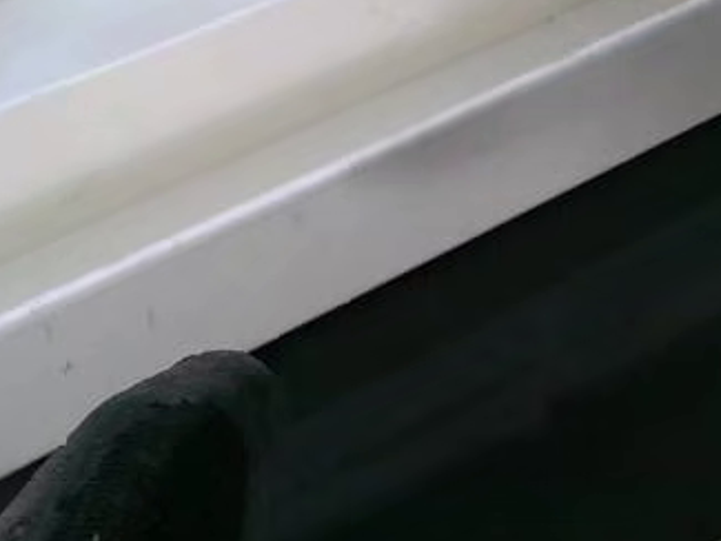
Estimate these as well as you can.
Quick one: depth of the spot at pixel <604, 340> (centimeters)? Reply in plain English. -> The spot at pixel <604, 340> sits 18.4 cm from the camera.
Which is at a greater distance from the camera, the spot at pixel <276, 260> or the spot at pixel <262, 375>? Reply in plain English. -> Measured from the camera, the farther of the spot at pixel <276, 260> and the spot at pixel <262, 375> is the spot at pixel <276, 260>.
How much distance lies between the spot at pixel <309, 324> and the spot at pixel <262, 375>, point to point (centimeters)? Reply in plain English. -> The estimated distance from the spot at pixel <262, 375> to the spot at pixel <309, 324> is 9.2 cm.
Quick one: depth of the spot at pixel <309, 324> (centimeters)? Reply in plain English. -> In this image, the depth of the spot at pixel <309, 324> is roughly 19.1 cm.
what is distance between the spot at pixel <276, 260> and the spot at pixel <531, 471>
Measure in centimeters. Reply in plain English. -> The spot at pixel <531, 471> lies at a distance from the spot at pixel <276, 260> of about 6.5 cm.
